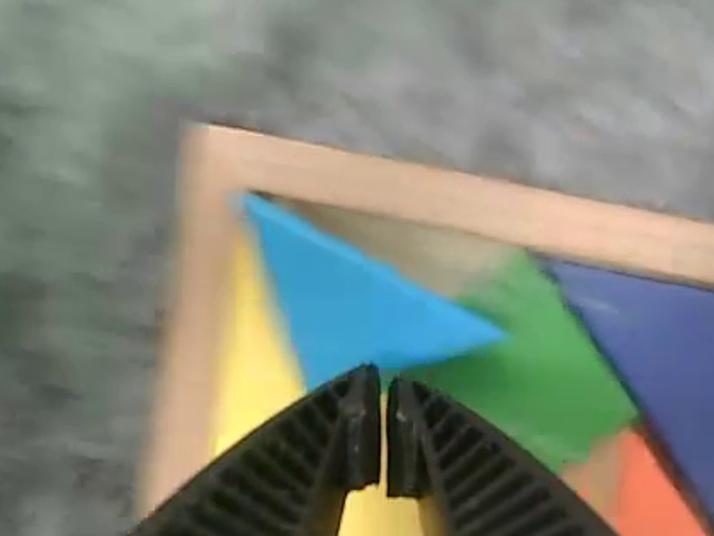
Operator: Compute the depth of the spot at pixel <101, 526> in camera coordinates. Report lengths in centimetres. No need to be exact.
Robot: I'd say 15 centimetres.
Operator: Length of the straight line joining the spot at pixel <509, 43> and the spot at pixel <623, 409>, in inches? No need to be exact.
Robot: They're about 3 inches apart.
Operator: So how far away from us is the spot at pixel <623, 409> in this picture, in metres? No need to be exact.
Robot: Depth: 0.14 metres.
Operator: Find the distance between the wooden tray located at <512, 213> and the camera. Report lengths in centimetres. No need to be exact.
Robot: 14 centimetres.
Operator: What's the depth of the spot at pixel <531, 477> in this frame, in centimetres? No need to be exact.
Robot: Close to 10 centimetres.
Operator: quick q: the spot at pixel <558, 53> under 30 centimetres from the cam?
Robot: yes
